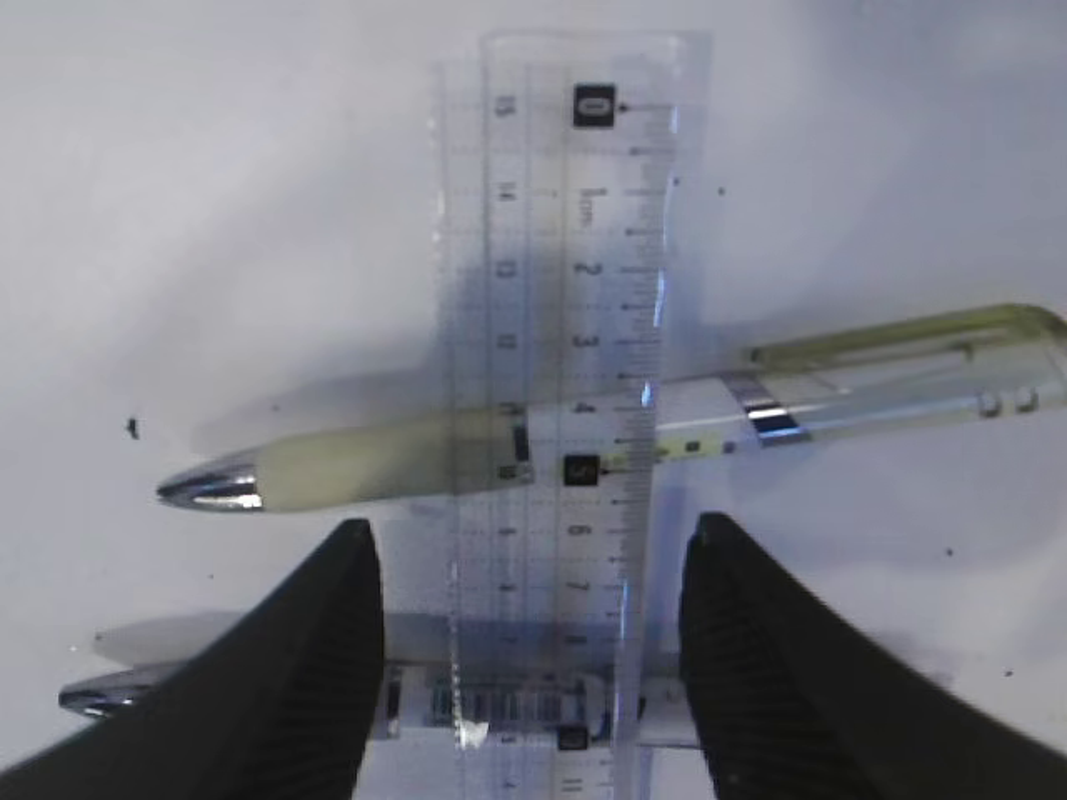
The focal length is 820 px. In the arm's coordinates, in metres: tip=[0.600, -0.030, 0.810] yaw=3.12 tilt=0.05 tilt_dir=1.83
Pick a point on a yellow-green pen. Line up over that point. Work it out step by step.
Yellow-green pen: pixel (417, 460)
Spot straight below the gripper: (528, 533)
Gap right in the image ≈ -0.016 m
Gap up in the image ≈ 0.012 m
Image right, in the arm's axes = (cos(yaw), sin(yaw)) = (cos(3.12), sin(3.12)) = (-1.000, 0.022)
Image up, in the arm's axes = (-sin(yaw), cos(yaw)) = (-0.022, -1.000)
Move = gap right * image right + gap up * image up = -0.016 * (-1.000, 0.022) + 0.012 * (-0.022, -1.000) = (0.016, -0.012) m
New position = tip + move = (0.600, -0.030) + (0.016, -0.012) = (0.616, -0.042) m
Length of the move = sqrt(0.016^2 + (-0.012)^2) = 0.02000 m
Already lined up (within 0.02 m)? 0.02000 >= 0.02, so no
